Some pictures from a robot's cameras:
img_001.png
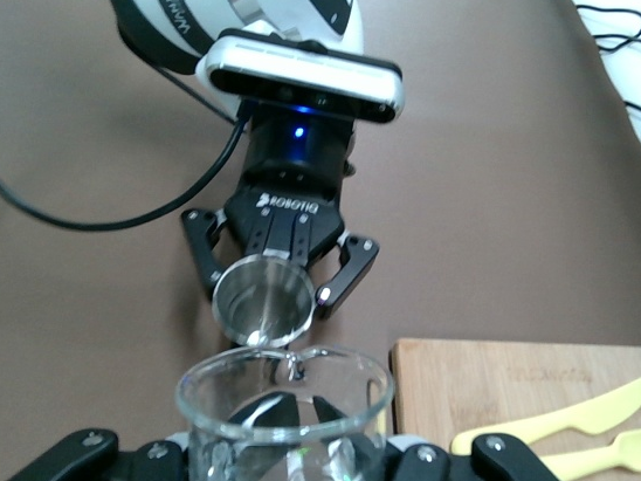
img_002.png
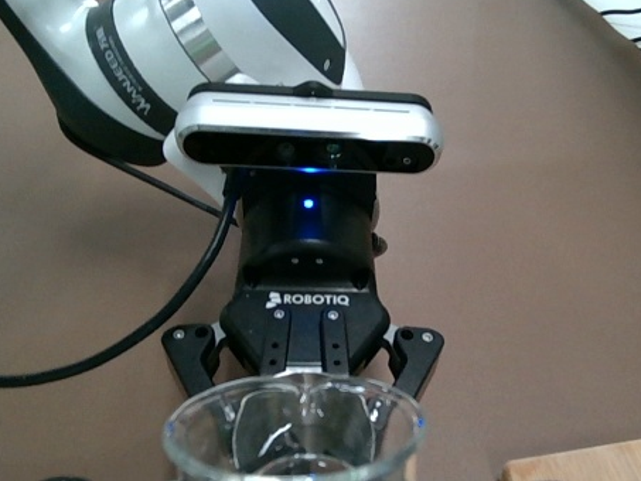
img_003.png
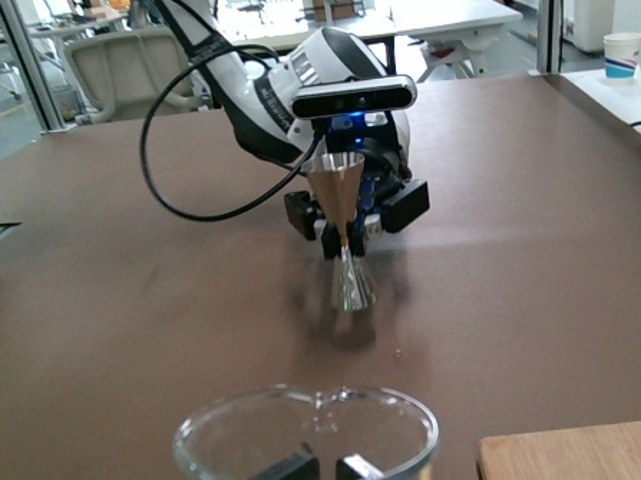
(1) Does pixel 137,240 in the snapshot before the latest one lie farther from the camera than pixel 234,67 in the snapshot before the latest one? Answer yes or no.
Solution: yes
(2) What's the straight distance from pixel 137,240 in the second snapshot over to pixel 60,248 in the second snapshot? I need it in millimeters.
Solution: Just about 60mm.
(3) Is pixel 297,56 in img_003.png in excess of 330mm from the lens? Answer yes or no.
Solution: yes
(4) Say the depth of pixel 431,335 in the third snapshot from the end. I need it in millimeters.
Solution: About 366mm.
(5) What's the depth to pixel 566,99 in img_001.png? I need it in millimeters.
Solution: Approximately 581mm.
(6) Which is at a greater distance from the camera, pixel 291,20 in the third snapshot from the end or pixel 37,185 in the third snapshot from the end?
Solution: Pixel 37,185 in the third snapshot from the end.
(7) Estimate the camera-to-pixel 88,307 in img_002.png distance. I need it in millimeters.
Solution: The depth is 397mm.
